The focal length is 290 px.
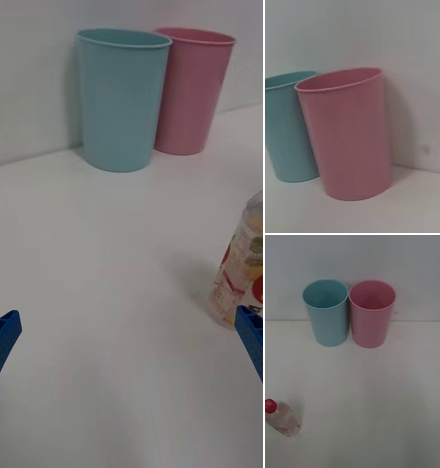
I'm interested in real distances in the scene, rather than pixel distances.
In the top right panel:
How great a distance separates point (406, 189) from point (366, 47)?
29.0 cm

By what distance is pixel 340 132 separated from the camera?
49.1cm

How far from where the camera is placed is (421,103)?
0.56 metres

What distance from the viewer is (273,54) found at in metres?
0.74

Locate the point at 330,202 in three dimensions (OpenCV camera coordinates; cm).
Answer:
(-4.3, 16.9, 54.5)

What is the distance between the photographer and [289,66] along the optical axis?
0.72 meters

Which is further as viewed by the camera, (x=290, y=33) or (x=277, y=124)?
(x=290, y=33)

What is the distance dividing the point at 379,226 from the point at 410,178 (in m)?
0.16

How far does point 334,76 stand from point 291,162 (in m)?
0.21

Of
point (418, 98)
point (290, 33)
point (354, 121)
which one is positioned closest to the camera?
point (354, 121)

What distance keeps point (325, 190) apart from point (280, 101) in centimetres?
20.3

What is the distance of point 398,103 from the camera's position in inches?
23.17

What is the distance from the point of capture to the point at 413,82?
0.56 metres

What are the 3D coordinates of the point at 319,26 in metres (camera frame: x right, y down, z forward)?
(-0.070, -0.191, 0.636)

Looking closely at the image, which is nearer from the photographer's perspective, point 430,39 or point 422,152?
point 430,39

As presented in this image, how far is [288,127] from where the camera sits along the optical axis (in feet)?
1.94

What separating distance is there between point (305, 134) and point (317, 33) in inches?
8.73

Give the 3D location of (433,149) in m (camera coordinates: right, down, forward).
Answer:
(0.163, 0.068, 0.581)

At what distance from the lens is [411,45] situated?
0.54 m

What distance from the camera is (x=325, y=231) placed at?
46.4cm

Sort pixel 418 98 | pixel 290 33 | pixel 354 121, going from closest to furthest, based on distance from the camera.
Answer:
1. pixel 354 121
2. pixel 418 98
3. pixel 290 33

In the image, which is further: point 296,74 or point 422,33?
point 296,74
